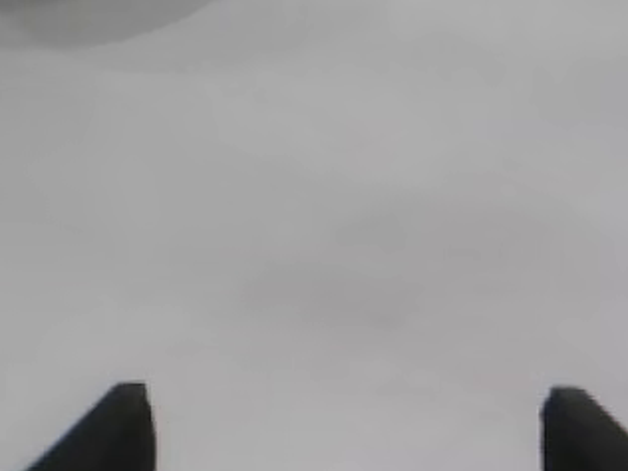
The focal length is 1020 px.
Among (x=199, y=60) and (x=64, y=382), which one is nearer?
(x=64, y=382)

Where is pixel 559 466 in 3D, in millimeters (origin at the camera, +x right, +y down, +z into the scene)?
(27, 25, 111)

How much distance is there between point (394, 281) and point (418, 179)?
35mm

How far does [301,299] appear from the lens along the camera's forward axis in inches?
12.26

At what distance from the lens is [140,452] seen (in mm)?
111

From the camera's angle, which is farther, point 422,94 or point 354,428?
point 422,94

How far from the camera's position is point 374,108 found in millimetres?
336

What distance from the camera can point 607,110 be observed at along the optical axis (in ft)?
1.084

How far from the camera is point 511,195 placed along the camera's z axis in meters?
0.320

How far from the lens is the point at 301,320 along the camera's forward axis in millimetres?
309

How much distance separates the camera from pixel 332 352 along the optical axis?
30.4cm

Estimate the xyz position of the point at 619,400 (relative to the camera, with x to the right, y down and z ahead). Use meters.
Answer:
(0.088, 0.047, 0.293)

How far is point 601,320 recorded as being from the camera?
30.3 cm

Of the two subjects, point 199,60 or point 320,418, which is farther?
point 199,60

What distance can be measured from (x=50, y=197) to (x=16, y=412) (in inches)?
2.71

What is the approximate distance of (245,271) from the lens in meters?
0.316

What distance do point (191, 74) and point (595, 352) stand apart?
0.524ft

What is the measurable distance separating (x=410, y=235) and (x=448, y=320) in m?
0.030

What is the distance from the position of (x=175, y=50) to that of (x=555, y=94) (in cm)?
12.9

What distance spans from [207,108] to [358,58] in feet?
0.177

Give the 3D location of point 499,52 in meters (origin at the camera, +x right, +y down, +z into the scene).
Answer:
(0.063, -0.062, 0.341)
